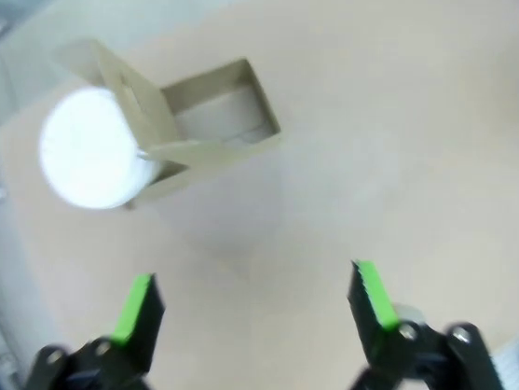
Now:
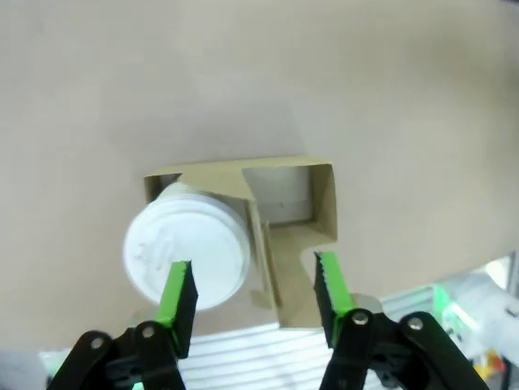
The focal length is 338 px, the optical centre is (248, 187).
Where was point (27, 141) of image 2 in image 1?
[229, 262]
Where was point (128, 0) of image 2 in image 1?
[303, 98]
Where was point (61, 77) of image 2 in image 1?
[256, 190]
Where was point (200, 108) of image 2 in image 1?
[403, 191]
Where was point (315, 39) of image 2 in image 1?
[472, 101]
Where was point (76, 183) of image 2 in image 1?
[297, 292]
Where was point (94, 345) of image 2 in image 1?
on the gripper
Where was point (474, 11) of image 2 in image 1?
out of view
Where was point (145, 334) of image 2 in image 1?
on the gripper
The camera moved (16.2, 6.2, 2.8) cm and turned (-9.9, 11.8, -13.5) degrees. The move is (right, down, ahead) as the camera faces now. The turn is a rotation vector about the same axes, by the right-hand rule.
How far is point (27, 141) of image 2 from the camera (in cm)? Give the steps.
In image 1: (229, 262)
Lens distortion: too large to triangulate
Depth ≈ 35.7 cm
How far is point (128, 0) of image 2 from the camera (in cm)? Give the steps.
In image 1: (303, 98)
Lens distortion: too large to triangulate
Depth ≈ 34.4 cm
